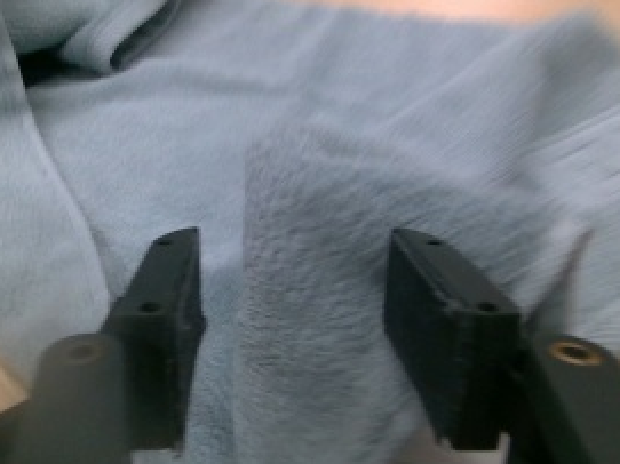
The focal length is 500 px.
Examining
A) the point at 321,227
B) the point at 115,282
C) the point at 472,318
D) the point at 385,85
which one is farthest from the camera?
the point at 385,85

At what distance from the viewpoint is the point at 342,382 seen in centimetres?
12.3

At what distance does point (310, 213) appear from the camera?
0.117m

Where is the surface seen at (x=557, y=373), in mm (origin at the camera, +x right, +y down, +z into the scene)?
(30, 18, 66)

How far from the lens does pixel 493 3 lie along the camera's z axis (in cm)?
34.8

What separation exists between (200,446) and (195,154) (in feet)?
0.490

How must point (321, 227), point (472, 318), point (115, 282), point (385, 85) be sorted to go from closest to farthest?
point (472, 318), point (321, 227), point (115, 282), point (385, 85)

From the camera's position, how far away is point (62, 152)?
255 mm

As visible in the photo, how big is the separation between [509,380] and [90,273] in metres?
0.170

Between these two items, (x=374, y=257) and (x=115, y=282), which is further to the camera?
(x=115, y=282)

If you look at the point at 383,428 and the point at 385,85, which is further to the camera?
the point at 385,85

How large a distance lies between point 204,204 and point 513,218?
0.140 m

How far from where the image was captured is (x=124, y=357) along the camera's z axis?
6.4 centimetres

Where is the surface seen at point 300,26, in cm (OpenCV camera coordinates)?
(-0.7, -12.9, 31.3)

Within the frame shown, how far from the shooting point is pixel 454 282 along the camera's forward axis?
0.271ft

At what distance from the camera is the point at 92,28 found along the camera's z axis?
0.937ft

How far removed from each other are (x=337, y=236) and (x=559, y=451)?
0.225 ft

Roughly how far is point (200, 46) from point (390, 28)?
117mm

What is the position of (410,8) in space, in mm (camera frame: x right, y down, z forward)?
(67, -153, 350)

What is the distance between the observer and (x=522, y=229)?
0.127 metres

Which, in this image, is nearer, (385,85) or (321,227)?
(321,227)

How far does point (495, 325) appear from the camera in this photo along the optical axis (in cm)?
7.3

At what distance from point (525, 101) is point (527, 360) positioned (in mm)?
201
